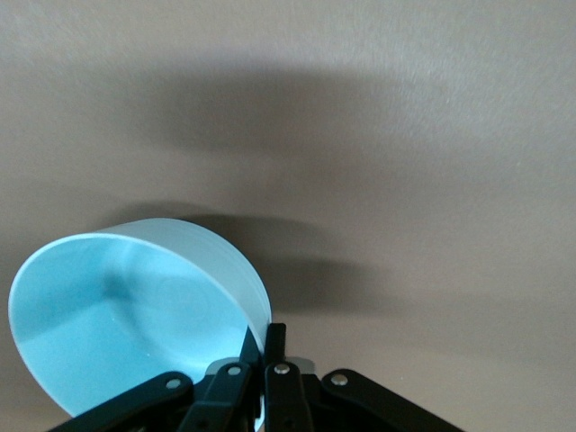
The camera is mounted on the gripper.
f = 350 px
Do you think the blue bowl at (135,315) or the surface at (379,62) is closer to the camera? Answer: The surface at (379,62).
